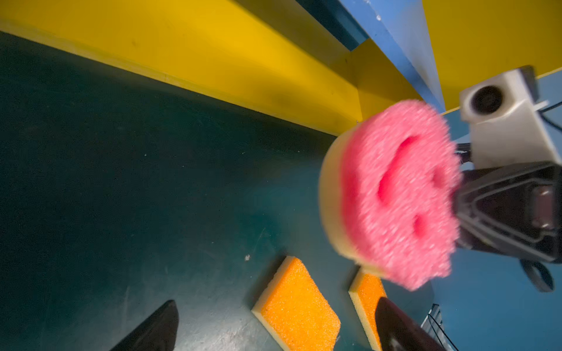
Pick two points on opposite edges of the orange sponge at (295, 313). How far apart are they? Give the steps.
Physical size ≈ 7.3 cm
Edges: (271, 334), (321, 293)
Size in pixels = √((321 - 271)² + (334 - 293)²) = 65 px
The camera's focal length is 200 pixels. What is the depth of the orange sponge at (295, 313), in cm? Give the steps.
Depth = focal length · physical size / size in pixels = 200 · 7.3 / 65 = 22.5 cm
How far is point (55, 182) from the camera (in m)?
0.121
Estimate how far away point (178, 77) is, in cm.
17.0
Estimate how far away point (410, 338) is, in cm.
6.9
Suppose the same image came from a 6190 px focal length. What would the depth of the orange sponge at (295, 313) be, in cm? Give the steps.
Depth = focal length · physical size / size in pixels = 6190 · 7.3 / 65 = 695.2 cm
